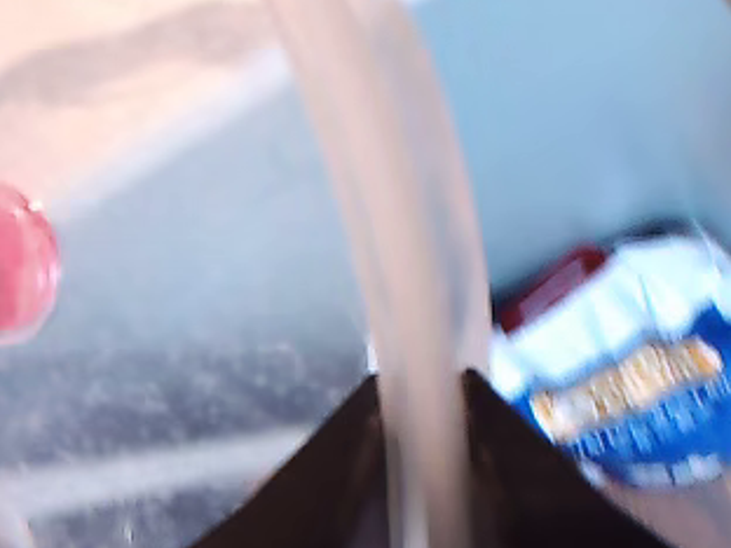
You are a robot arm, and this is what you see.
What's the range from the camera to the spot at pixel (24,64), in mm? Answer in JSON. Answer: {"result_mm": 178}
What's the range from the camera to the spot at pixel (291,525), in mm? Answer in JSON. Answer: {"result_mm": 95}
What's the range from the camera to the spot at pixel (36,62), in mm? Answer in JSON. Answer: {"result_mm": 177}
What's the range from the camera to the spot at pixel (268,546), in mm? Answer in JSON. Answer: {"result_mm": 92}
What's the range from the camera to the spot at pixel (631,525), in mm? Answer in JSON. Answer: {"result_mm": 93}
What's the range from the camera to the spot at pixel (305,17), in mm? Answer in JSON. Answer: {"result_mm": 171}
